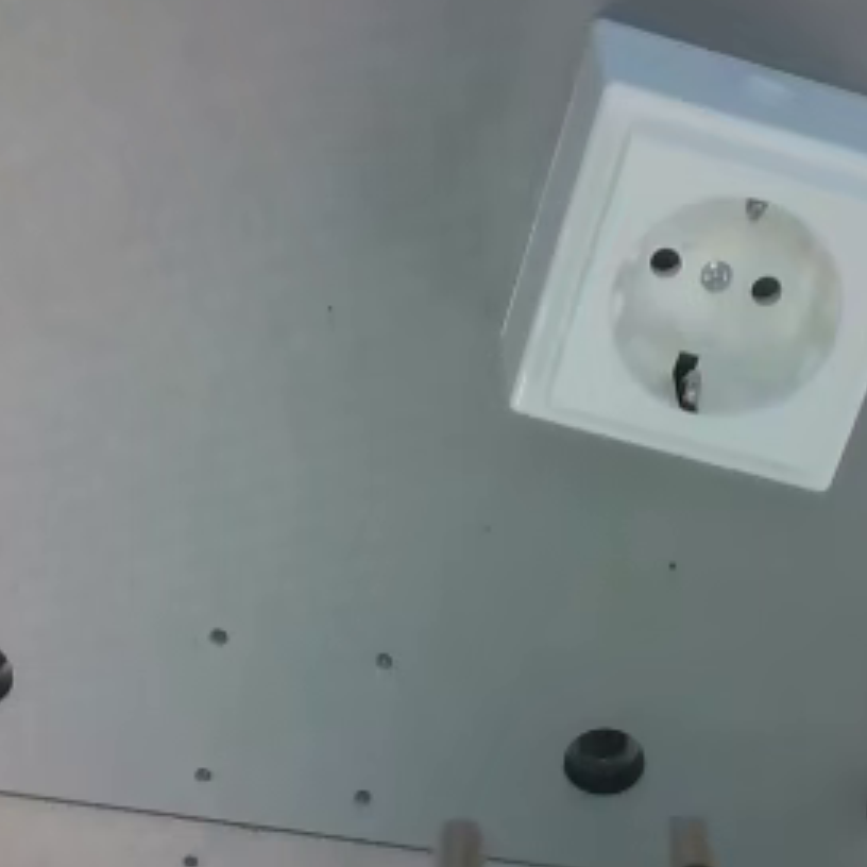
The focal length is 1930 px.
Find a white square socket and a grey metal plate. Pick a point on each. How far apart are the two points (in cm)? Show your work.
White square socket: at (737, 211), depth ~ 33.1 cm
Grey metal plate: at (23, 180), depth ~ 37.2 cm
Offset across the image ~ 13.3 cm
Depth offset = 37.2 - 33.1 = 4.1 cm
Total distance = sqrt(offset across the image**2 + depth offset**2) = sqrt(13.3**2 + 4.1**2) = 13.9 cm
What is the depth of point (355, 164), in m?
0.37
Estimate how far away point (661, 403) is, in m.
0.34
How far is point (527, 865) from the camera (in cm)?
44.6
